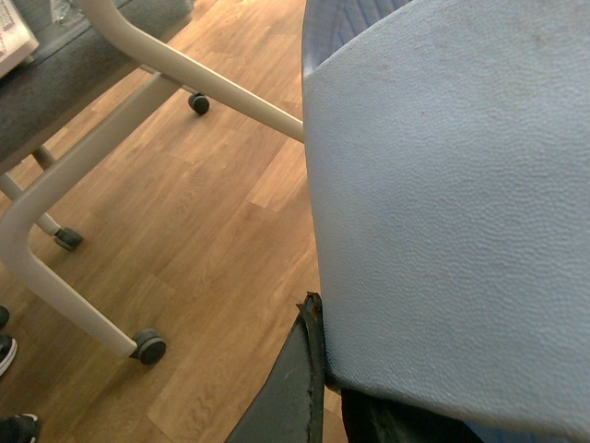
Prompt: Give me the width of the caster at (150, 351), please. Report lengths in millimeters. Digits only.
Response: 49

